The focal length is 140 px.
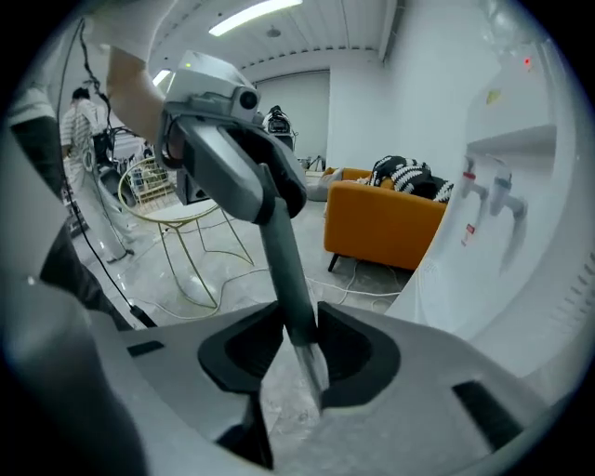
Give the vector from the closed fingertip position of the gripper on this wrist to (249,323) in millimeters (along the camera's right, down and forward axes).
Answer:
(-21, -2, -37)

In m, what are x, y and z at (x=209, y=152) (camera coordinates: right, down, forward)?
(-0.047, -0.042, 0.060)

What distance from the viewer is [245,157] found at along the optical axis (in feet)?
0.23

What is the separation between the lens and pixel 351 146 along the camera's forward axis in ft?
7.33

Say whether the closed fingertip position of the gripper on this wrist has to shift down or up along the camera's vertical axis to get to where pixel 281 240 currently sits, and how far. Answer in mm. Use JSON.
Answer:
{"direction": "up", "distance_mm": 50}

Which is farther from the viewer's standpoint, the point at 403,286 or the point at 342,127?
the point at 342,127

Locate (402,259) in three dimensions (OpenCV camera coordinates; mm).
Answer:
(571, 146, 672)

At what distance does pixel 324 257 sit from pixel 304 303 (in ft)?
3.11

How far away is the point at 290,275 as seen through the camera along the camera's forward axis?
0.09 metres

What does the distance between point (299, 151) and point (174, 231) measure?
2.76m

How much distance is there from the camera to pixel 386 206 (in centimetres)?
58.4

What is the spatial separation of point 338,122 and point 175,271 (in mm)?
3118

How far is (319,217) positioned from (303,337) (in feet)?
5.29

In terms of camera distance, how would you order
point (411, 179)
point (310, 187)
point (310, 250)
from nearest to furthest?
point (411, 179), point (310, 250), point (310, 187)

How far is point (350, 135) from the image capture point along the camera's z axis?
2.15m

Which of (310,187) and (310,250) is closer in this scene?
(310,250)

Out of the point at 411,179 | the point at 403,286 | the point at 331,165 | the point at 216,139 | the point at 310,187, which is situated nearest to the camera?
the point at 216,139

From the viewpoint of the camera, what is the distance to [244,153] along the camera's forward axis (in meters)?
0.07

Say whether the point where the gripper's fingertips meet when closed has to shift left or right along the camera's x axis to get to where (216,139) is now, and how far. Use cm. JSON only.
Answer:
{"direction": "left", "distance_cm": 4.2}

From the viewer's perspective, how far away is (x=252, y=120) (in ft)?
0.38

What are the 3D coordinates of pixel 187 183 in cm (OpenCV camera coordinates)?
(-11.2, -5.0, 11.4)

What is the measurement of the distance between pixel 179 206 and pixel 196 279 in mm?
466

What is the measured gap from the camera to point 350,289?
76.1cm

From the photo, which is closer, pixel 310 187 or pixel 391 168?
pixel 391 168

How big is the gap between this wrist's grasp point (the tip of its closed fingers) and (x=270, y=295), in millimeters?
693

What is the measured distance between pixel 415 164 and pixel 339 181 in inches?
22.68

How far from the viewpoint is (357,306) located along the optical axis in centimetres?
66.6
